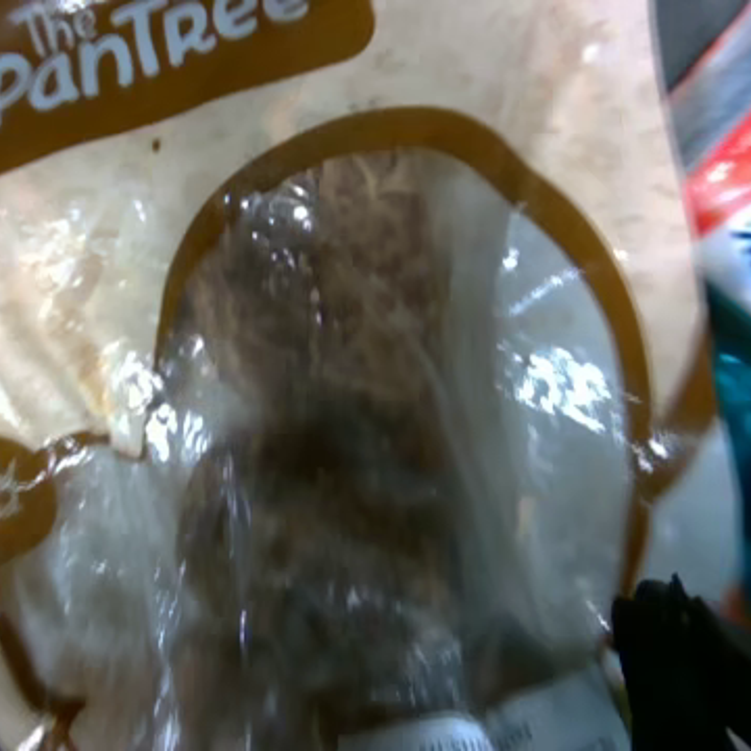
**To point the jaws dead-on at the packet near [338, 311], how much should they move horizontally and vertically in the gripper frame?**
right by 9mm, then up by 34mm

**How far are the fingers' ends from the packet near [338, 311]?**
approx. 47mm

